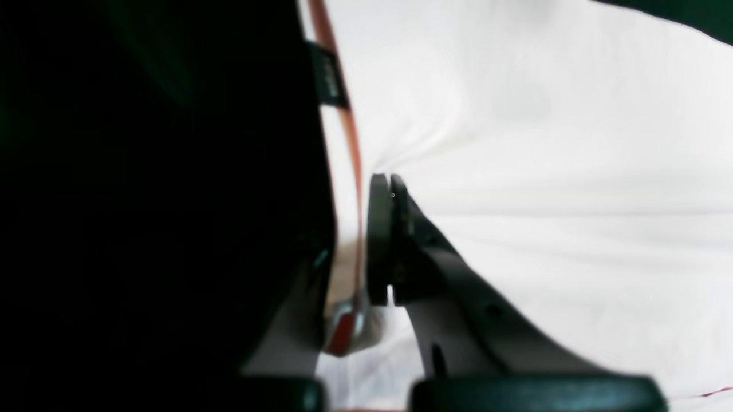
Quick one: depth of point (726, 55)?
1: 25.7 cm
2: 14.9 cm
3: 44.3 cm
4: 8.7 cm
2
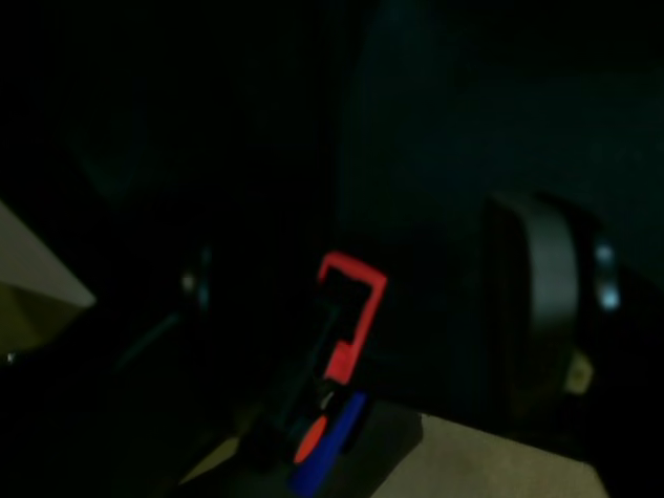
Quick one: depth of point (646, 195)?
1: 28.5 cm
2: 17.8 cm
2
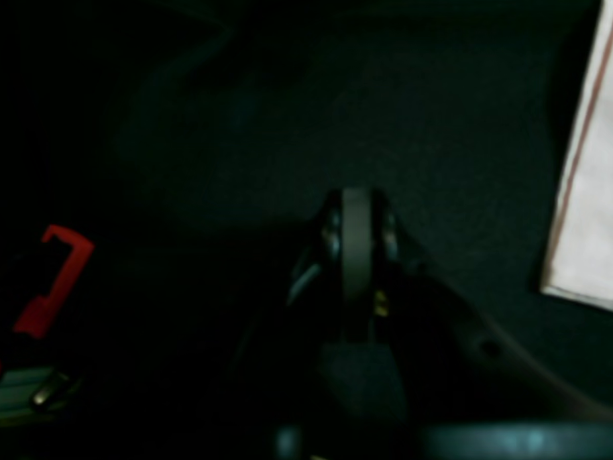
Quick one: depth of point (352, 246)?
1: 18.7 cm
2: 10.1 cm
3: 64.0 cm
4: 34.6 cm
2
